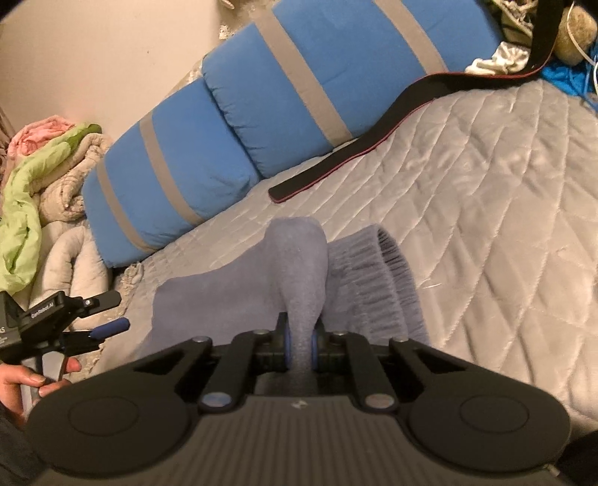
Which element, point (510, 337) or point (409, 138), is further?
point (409, 138)

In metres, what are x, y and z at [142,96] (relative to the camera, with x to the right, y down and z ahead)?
(-0.585, -0.592, 0.813)

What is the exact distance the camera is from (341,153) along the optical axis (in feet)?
1.449

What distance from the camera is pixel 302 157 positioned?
0.516 m

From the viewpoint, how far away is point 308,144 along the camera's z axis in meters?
0.495

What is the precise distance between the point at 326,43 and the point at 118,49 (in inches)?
34.11

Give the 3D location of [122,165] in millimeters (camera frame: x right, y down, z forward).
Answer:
(-461, -231, 606)

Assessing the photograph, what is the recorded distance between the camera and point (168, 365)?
2.94 inches

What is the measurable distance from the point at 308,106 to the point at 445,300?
16.31 inches

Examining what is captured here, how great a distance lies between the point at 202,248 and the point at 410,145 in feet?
1.410

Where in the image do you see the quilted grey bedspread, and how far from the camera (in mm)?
(486, 224), 183 mm

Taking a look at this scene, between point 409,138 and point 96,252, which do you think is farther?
point 96,252

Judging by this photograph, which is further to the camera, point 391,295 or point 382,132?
point 382,132

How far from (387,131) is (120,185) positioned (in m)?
0.660

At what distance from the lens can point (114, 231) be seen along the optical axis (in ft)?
2.242

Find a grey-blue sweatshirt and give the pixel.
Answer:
(239, 295)

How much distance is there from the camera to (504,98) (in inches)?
10.45

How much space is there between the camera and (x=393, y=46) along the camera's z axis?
351 mm

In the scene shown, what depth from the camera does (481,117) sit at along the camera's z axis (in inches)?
10.66
